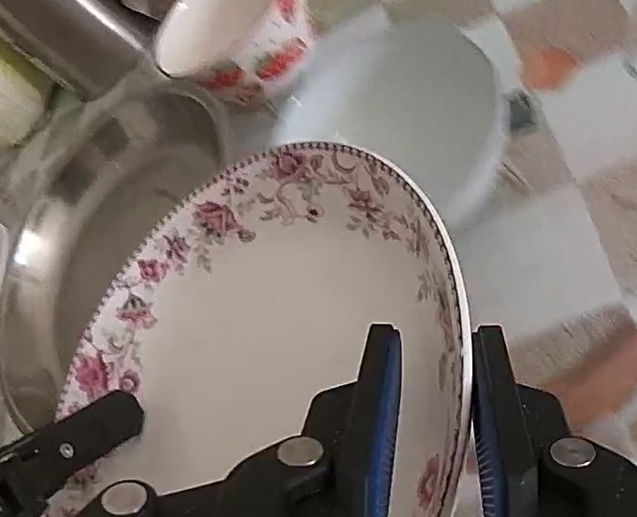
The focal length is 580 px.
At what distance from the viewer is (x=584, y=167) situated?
0.791 feet

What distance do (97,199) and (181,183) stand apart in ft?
0.282

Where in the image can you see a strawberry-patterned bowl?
[239, 28]

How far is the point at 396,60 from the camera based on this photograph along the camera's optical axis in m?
0.272

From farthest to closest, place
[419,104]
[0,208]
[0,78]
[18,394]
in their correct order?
[0,208]
[0,78]
[18,394]
[419,104]

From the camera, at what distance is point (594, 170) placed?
0.780 ft

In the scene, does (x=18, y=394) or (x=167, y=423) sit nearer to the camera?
(x=167, y=423)

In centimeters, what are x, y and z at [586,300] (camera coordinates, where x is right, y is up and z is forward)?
(11.1, -2.0, 22.1)

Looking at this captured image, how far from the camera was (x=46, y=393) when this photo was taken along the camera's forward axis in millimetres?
339

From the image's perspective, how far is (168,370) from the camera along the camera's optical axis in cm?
21.5

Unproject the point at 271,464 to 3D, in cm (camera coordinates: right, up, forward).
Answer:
(-0.8, -3.1, 8.2)

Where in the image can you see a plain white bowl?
[408,103]

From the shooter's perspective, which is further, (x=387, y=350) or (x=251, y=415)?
(x=251, y=415)

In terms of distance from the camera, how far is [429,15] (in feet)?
1.088

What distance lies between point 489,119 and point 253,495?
0.621 ft

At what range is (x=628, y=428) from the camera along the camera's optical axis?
194 mm

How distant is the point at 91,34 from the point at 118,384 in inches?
15.92

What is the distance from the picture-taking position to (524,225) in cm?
24.9

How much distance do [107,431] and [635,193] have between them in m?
0.235
